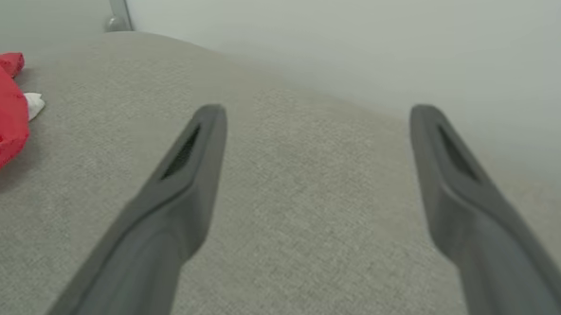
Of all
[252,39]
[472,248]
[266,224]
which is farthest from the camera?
[252,39]

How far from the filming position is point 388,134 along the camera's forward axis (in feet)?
1.311

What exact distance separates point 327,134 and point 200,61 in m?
0.209

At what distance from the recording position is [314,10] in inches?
24.16

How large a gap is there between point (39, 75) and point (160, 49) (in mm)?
134

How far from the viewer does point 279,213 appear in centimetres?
31.3

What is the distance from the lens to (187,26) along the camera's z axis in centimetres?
84.4

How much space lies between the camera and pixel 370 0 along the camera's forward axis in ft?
1.780

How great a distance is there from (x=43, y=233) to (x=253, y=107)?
19.9 centimetres

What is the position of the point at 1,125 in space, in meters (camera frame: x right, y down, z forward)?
(-0.210, -0.025, 0.360)

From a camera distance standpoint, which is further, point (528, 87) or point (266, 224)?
point (528, 87)

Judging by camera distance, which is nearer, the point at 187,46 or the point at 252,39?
the point at 187,46

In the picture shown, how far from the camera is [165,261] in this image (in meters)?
0.079

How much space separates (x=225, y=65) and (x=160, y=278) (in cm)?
45.9

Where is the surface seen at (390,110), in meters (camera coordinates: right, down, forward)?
(0.146, -0.063, 0.602)

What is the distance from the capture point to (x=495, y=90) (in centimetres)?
49.2

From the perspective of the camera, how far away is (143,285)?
73mm

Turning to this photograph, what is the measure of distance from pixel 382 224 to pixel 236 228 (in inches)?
3.65

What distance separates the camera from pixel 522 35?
0.443 meters

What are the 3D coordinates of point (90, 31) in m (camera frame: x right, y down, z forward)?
(-0.389, -0.260, 0.948)

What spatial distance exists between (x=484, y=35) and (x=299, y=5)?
0.858 ft

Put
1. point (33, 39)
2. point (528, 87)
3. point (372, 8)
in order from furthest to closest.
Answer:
point (33, 39) → point (372, 8) → point (528, 87)

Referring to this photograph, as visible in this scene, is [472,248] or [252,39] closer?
[472,248]
